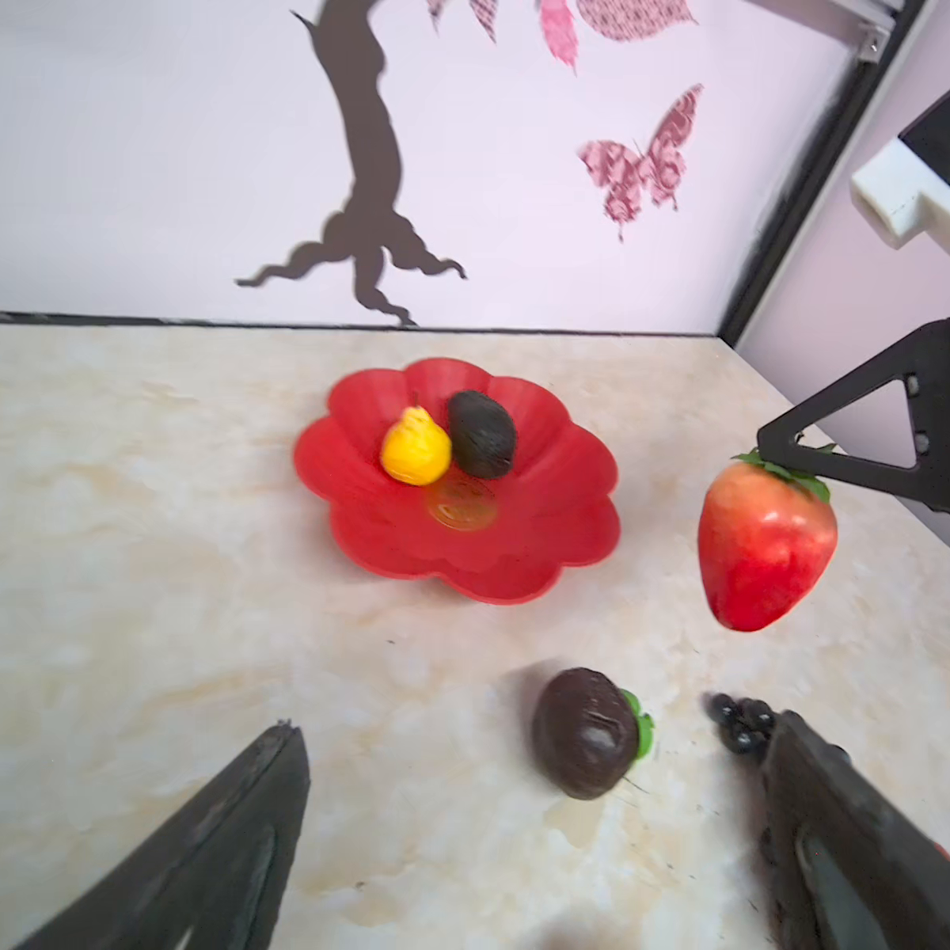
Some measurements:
- Which direction, as seen by the camera, would carry the strawberry located at (768, 532) toward the dark wrinkled fruit located at (483, 433) rather than away from it: left or right?
- left
- A lid slides in horizontally and hides the dark wrinkled fruit located at (483, 433) only after hiding the strawberry located at (768, 532). From which side of the image does it enter: left or right?
- right
